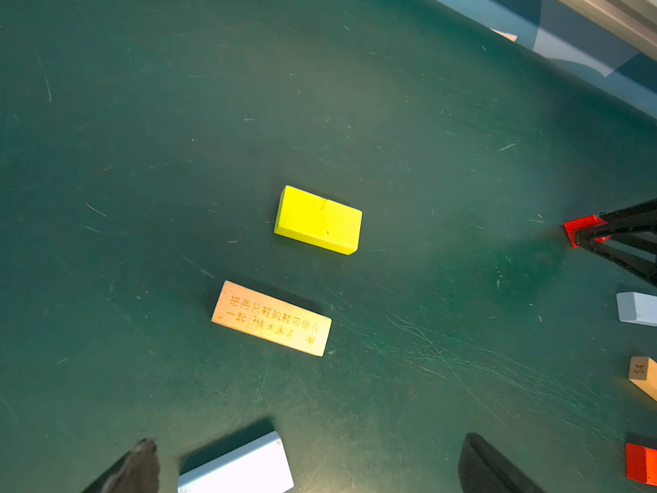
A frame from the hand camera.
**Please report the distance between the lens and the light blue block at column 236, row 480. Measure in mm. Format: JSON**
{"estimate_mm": 167}

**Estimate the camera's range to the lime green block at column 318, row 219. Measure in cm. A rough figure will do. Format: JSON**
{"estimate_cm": 21}

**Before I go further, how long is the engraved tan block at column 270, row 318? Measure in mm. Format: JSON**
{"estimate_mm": 73}

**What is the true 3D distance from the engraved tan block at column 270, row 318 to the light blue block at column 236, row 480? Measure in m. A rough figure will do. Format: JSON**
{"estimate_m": 0.08}

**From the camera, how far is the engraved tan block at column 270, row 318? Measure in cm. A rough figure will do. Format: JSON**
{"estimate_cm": 19}

